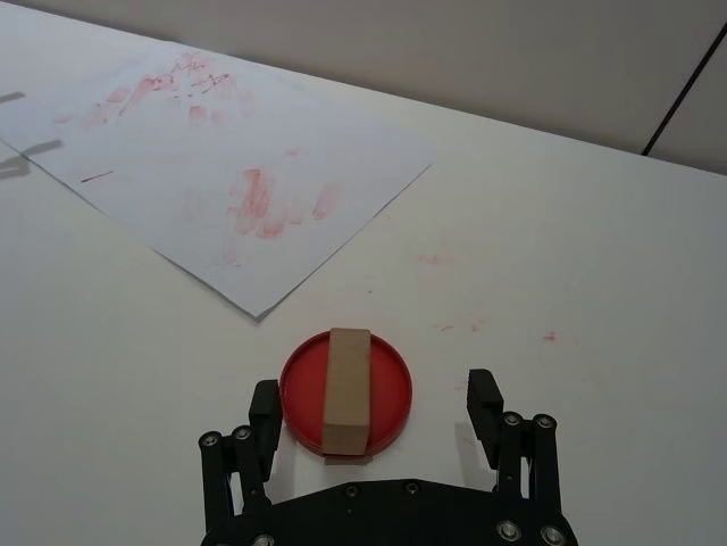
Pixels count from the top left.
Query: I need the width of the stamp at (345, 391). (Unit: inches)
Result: 0.7 inches
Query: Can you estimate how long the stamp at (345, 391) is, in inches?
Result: 2.1 inches
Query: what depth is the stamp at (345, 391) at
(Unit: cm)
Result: 18.5 centimeters
